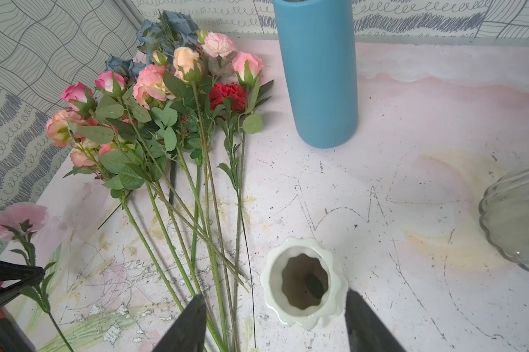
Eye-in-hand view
Question: Is the small white ribbed vase's width bigger than 10 centimetres?
Answer: No

Question: Of the red carnation and the worktop, which one is farther from the camera?
Answer: The red carnation

